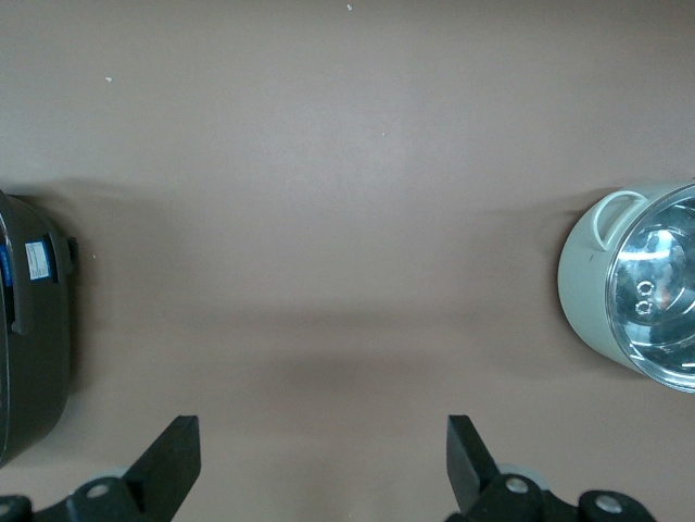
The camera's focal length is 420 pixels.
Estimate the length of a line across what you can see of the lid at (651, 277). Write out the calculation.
Actual size ~ 19.4 cm
Edge pixels: (651, 206), (651, 376)
Size in pixels = 376 - 206 = 170 px
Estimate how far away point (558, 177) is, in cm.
57.9
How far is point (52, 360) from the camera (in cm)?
54.4
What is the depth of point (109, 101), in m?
0.574
